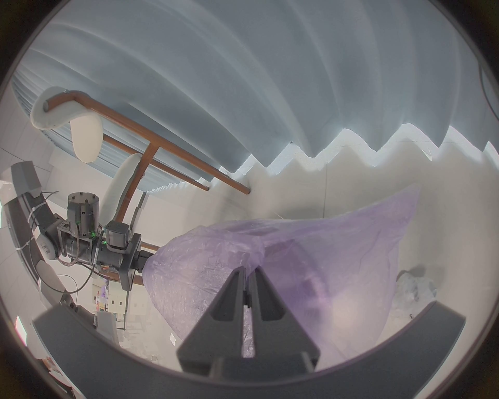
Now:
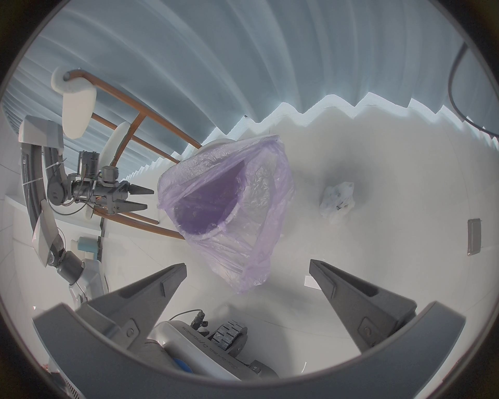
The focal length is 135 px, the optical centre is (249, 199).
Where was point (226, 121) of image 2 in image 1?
[266, 150]
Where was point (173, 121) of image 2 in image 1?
[198, 146]
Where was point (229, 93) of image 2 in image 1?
[272, 113]
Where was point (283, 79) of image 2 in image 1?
[356, 98]
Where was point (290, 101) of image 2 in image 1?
[358, 129]
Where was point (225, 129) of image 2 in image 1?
[265, 159]
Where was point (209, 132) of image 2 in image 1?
[243, 160]
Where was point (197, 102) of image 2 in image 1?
[228, 127]
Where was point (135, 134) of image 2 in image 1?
[156, 158]
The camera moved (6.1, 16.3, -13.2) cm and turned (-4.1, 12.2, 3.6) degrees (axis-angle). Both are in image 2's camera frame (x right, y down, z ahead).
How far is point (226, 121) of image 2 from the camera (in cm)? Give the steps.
Same point in image 1: (266, 150)
Lens distortion: too large to triangulate
Depth ≈ 59.5 cm
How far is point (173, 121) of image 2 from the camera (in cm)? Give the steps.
Same point in image 1: (198, 146)
Lens distortion: too large to triangulate
Depth ≈ 57.3 cm
